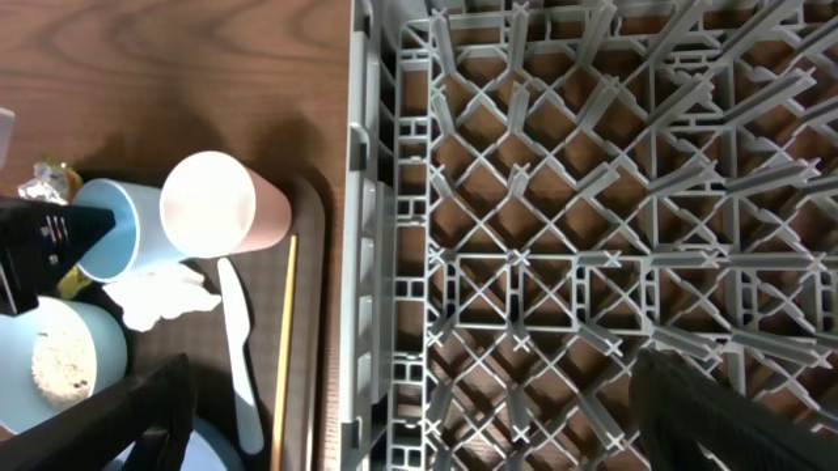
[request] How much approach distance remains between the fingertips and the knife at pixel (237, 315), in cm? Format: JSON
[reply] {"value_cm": 24.0}
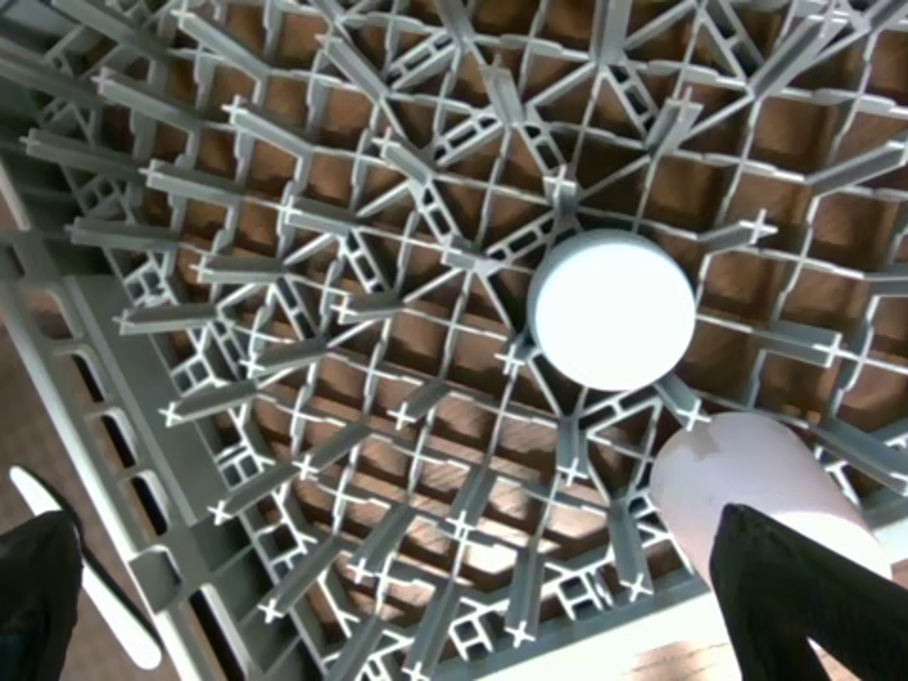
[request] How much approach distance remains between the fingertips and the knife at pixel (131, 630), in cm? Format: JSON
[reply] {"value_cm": 22.5}
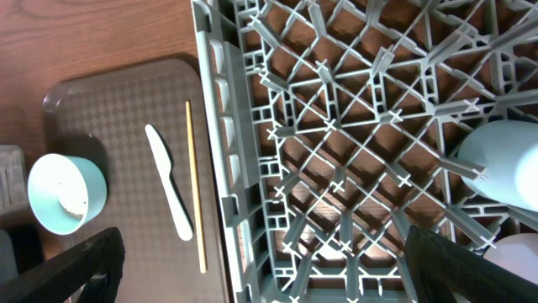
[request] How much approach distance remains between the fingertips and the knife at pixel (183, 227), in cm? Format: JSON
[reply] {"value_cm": 23.2}
